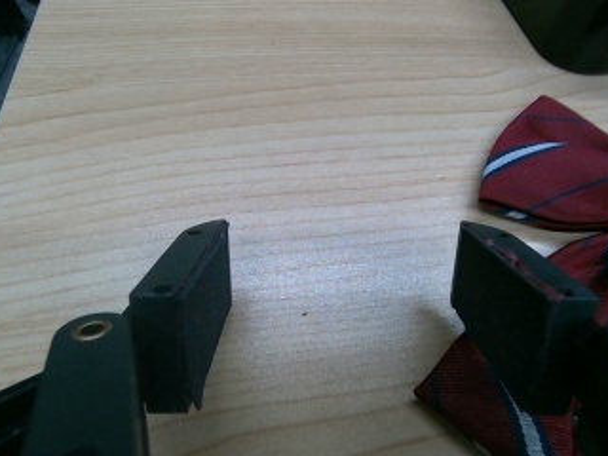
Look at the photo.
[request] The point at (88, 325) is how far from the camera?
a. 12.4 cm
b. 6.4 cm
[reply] b. 6.4 cm
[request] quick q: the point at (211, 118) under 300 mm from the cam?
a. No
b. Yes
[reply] b. Yes
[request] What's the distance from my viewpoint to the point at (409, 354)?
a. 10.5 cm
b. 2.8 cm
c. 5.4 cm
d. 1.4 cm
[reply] a. 10.5 cm
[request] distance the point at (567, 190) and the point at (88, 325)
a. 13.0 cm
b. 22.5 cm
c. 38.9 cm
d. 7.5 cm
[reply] a. 13.0 cm
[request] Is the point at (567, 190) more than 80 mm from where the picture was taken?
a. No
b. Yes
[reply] b. Yes
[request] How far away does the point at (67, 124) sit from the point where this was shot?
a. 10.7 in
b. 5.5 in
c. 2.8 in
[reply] b. 5.5 in
